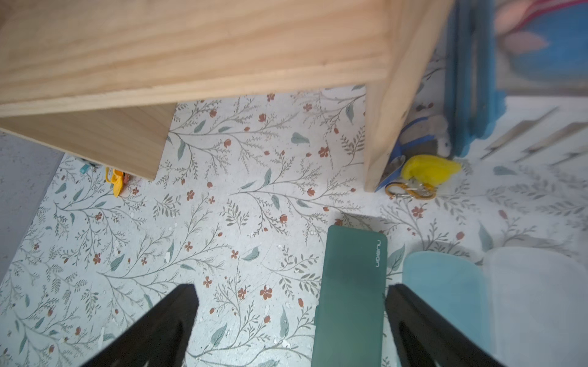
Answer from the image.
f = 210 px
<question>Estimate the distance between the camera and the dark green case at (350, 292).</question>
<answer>About 0.23 metres.</answer>
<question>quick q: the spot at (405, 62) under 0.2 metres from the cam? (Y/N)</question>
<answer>Y.</answer>
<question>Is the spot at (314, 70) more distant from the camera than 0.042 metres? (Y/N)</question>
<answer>Y.</answer>
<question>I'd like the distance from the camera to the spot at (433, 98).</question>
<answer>About 0.29 metres.</answer>
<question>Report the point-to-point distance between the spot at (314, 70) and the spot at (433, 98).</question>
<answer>About 0.28 metres.</answer>
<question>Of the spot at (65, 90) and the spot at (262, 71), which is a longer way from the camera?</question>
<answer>The spot at (65, 90).</answer>
